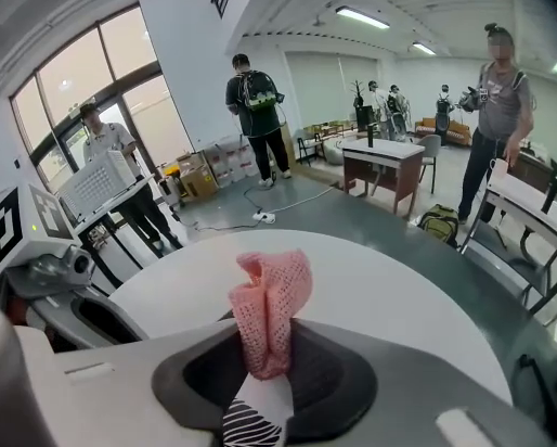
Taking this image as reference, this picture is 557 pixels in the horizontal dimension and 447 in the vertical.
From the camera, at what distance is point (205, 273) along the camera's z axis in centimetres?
19.0

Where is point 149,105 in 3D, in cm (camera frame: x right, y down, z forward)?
(-245.2, -237.4, 229.0)

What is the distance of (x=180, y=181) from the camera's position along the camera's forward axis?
2.544 metres

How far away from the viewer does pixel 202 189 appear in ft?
8.569

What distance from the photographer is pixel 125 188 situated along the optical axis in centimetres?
73.6

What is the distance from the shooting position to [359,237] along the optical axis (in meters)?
1.129

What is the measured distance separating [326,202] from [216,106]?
9.447ft

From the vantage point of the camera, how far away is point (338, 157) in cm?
319.3

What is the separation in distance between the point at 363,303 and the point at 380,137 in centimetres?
471.3

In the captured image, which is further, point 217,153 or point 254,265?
point 217,153

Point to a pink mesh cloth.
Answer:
(270, 307)

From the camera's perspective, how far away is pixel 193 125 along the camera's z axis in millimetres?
2709

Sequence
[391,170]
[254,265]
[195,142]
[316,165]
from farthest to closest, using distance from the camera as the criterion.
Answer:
[316,165]
[195,142]
[391,170]
[254,265]

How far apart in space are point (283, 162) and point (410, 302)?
2.417 meters

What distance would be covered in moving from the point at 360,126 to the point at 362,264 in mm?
5312

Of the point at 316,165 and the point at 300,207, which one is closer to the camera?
the point at 300,207

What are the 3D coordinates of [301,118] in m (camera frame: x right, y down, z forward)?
(0.584, -2.509, 3.611)

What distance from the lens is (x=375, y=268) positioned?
0.483 ft
